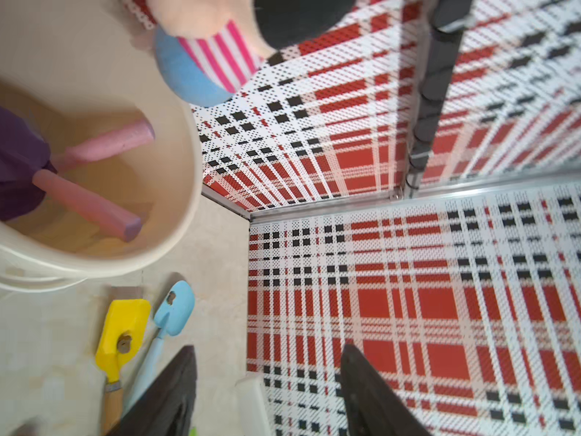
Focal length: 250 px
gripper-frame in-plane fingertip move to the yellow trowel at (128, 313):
left 8.0 in, then down 7.6 in
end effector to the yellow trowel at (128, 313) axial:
8.0 in
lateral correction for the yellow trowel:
left 8.0 in
